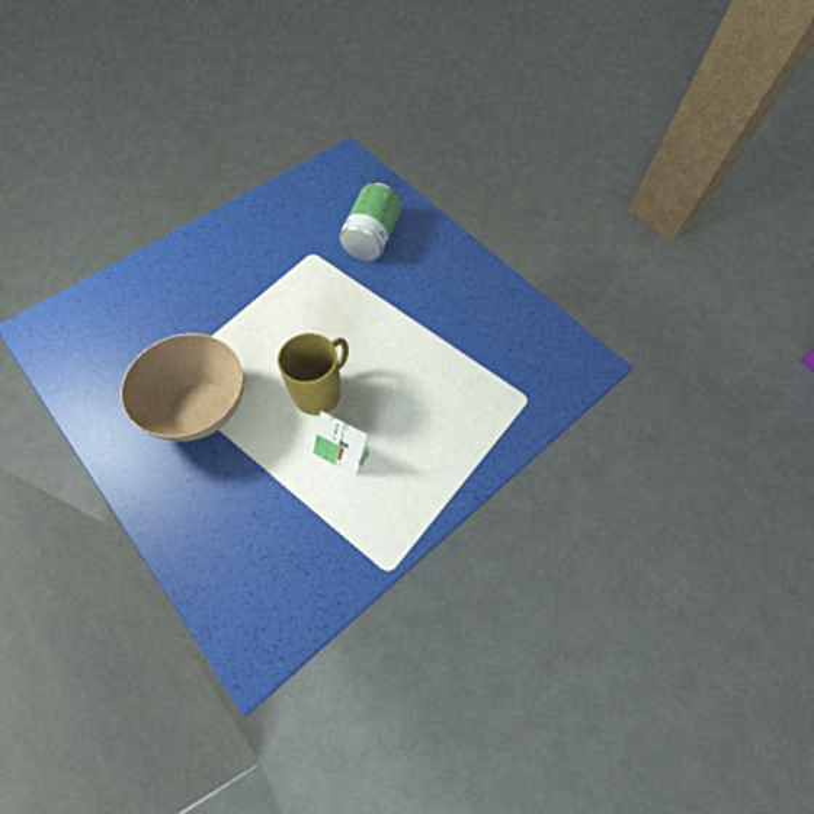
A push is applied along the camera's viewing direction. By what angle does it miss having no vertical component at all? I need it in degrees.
63
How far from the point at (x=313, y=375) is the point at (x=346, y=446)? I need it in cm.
14
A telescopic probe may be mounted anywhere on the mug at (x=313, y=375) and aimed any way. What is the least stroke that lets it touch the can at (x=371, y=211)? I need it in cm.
20
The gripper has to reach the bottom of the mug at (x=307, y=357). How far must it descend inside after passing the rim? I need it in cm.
9
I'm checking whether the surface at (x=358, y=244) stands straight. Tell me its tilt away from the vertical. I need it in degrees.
0
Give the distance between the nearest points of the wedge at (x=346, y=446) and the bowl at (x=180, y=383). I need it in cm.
11
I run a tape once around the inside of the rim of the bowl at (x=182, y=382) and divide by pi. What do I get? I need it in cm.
15
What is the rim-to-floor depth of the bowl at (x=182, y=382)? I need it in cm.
7
